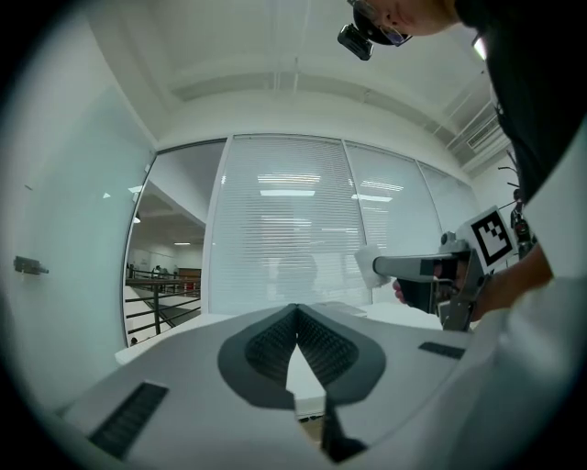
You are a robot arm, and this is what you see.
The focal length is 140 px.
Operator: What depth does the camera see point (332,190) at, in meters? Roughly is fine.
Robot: 1.04 meters
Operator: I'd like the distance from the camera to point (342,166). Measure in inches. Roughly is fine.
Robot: 44 inches
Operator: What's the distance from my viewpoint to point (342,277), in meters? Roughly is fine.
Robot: 0.88 meters
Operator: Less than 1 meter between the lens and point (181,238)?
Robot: no
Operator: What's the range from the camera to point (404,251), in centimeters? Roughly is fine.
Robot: 97 centimeters
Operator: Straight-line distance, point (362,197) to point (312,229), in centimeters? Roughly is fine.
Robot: 52 centimeters
